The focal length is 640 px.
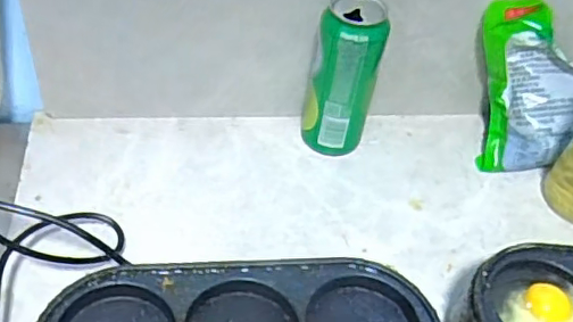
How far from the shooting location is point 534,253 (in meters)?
0.54

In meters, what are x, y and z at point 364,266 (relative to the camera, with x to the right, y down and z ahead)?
(0.061, 0.083, 0.503)

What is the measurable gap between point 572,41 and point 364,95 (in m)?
0.25

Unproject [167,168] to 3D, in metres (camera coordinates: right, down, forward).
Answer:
(-0.122, 0.008, 0.651)

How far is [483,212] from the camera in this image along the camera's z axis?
0.66 metres

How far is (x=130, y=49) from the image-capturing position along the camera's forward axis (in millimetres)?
643

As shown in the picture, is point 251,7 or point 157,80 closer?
point 251,7

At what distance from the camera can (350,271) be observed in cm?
50.1

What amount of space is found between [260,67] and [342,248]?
20.4 centimetres

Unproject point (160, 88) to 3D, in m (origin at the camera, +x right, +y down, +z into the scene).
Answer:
(-0.135, -0.078, 0.686)

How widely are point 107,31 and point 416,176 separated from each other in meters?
0.35

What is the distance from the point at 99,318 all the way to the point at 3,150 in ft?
0.91

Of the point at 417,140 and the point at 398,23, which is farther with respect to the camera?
the point at 417,140

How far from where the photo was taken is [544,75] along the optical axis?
2.292ft

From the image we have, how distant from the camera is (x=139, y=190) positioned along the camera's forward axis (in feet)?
2.06

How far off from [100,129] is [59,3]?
145 millimetres

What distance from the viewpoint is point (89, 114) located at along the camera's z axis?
2.294 feet

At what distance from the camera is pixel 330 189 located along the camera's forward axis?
0.67 metres

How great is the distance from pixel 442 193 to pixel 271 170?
0.592 feet

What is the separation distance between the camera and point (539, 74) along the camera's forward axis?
699 millimetres
